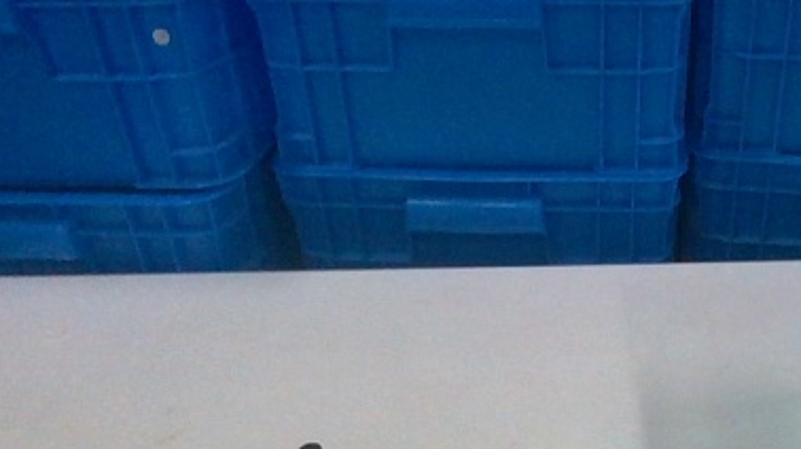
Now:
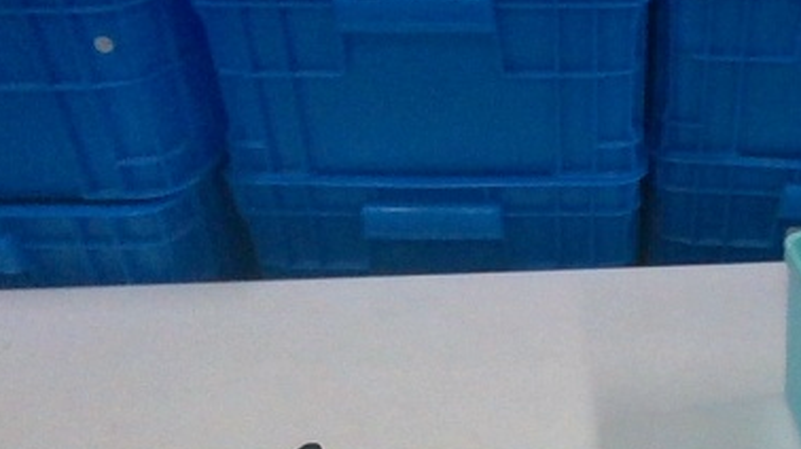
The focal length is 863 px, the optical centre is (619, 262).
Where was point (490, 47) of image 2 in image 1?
[536, 43]
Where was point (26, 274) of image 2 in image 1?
[81, 260]
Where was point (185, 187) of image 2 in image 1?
[234, 177]
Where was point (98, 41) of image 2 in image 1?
[155, 33]
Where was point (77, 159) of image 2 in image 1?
[131, 149]
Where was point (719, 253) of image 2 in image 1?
[756, 250]
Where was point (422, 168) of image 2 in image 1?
[466, 162]
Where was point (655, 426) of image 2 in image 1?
[699, 420]
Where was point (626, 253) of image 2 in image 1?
[665, 249]
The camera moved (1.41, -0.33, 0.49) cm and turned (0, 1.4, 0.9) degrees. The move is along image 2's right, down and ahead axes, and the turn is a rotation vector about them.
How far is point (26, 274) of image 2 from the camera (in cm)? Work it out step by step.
Same point in image 1: (81, 260)
Lens distortion: small
Corrected for the turn = (81, 260) rotated by (0, -1.4, -0.9) degrees = (51, 269)
Parallax in x = 51 - 26 = 25 px
Pixels from centre = 51 - 619 = -568 px
Depth = (focal length * move right - pixels from centre * move ahead) / parallax = (863 * 1.41 - (-568) * 0.49) / 25 = (1216.83 - (-278.32)) / 25 = 1495.15 / 25 = 59.8 cm
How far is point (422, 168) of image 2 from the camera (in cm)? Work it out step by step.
Same point in image 1: (466, 162)
Lens distortion: small
Corrected for the turn = (466, 162) rotated by (0, -1.4, -0.9) degrees = (443, 164)
Parallax in x = 443 - 422 = 21 px
Pixels from centre = 443 - 619 = -176 px
Depth = (focal length * move right - pixels from centre * move ahead) / parallax = (863 * 1.41 - (-176) * 0.49) / 21 = (1216.83 - (-86.24)) / 21 = 1303.07 / 21 = 62.1 cm
